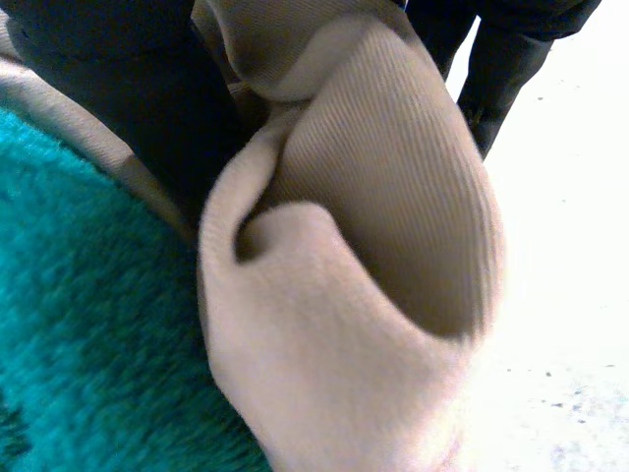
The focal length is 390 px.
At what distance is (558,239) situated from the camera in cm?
51.0

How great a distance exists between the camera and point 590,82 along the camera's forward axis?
1.735 ft

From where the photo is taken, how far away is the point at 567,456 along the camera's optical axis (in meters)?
0.481

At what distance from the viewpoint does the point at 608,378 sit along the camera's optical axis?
487 mm

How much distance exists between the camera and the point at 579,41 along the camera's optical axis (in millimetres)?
536

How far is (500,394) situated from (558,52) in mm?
474

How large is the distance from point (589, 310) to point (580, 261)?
2.52 inches

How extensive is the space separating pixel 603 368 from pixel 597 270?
0.405ft

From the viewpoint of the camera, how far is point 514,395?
494mm

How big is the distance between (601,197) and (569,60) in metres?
0.196

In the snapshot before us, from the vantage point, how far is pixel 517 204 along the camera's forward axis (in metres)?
0.519

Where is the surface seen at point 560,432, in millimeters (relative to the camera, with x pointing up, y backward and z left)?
(-252, -485, -316)

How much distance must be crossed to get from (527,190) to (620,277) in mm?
162

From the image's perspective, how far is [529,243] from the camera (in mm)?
512

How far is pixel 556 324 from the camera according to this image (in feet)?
1.635

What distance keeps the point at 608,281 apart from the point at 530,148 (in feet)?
0.658

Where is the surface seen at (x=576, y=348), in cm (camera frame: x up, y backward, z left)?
(-14.9, -49.3, -34.2)

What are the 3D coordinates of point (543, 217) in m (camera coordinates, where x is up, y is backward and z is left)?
(0.020, -0.514, -0.310)
